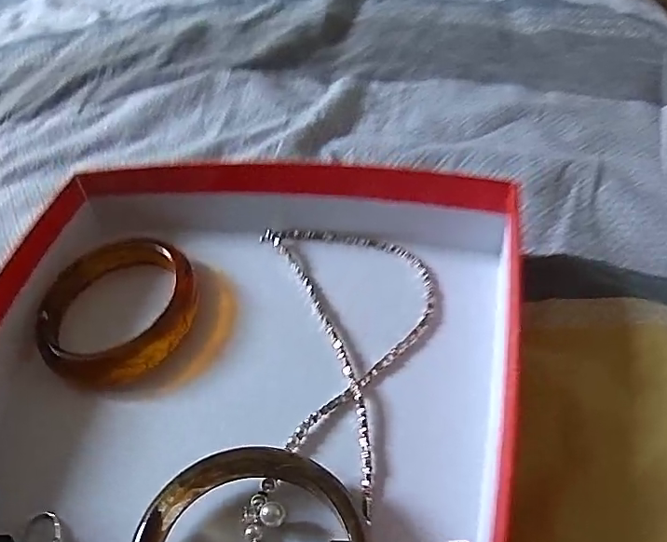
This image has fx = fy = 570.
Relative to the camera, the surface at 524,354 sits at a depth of 19.9 centimetres.
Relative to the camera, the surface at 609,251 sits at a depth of 23.7 centimetres.
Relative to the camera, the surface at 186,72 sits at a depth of 41.6 centimetres.
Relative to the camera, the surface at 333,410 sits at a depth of 19.5 centimetres.
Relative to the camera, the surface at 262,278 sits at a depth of 24.5 centimetres.
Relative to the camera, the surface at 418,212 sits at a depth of 23.7 centimetres.
